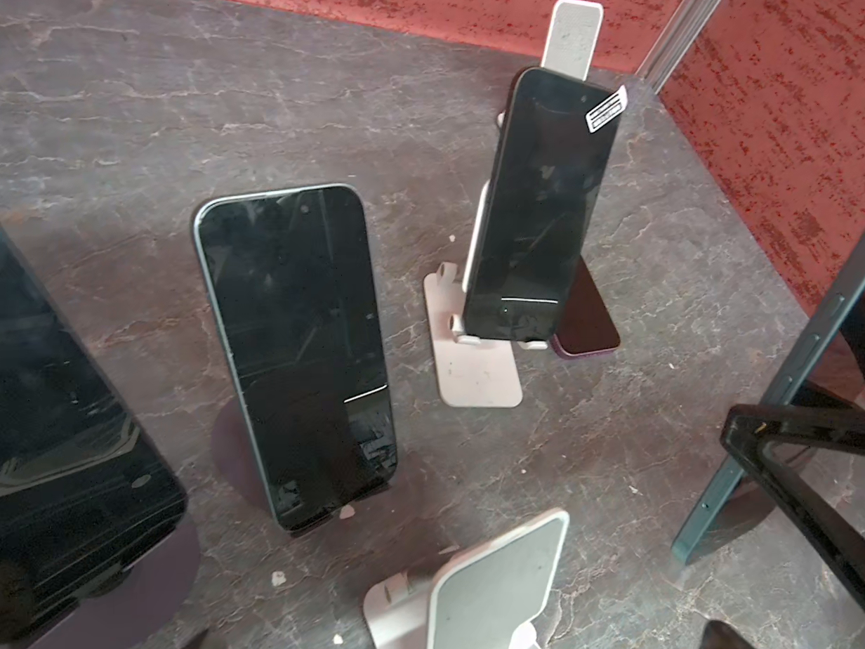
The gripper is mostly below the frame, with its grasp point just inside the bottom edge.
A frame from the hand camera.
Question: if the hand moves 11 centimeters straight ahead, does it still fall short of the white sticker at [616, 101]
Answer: Yes

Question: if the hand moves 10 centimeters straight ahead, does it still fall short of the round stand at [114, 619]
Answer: No

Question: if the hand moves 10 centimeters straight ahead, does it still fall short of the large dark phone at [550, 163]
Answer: Yes

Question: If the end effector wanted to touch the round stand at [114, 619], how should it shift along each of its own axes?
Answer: The fingertips will meet the round stand at [114, 619] after a gripper-frame move of 16.2 centimeters left, 10.4 centimeters down and 8.7 centimeters forward.

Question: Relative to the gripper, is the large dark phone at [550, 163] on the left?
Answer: No

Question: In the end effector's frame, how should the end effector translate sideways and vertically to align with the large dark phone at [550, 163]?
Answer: The gripper should go 5.0 centimeters right and 6.9 centimeters up.

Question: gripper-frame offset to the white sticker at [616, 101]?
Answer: Measured from the fingertips in the gripper frame, the white sticker at [616, 101] lies 8.7 centimeters right, 9.9 centimeters up and 24.5 centimeters forward.

